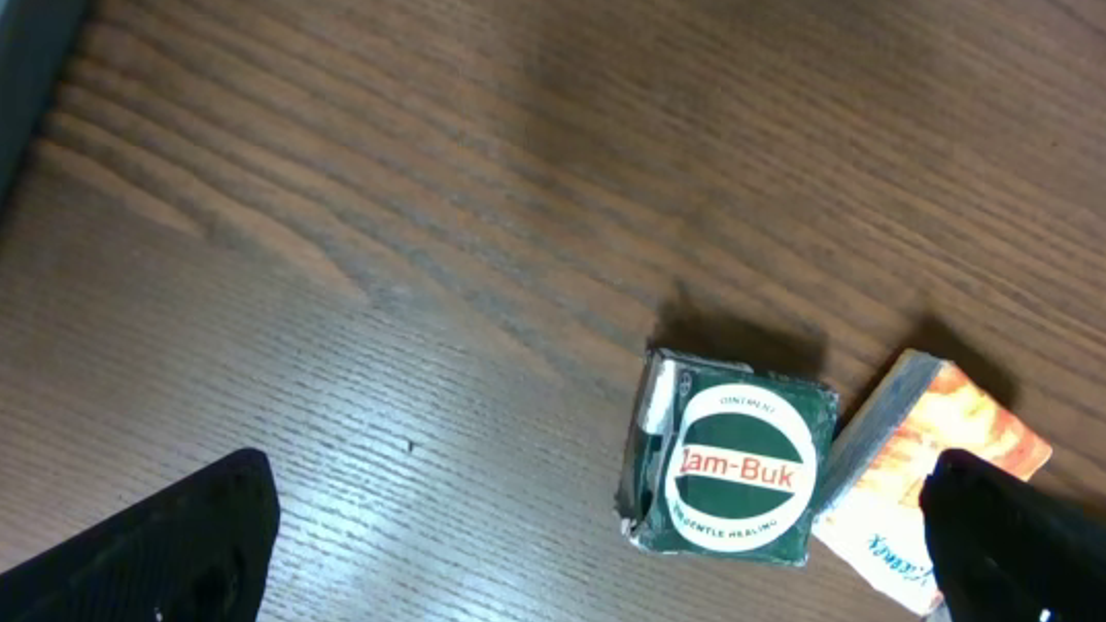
<question>Does the green Zam-Buk box at (x=728, y=445) measure wider than 0.11 m across? Return a boolean.</question>
<answer>False</answer>
<question>Say the depth of the green Zam-Buk box at (x=728, y=445). A rough figure will do.</question>
<answer>0.21 m</answer>
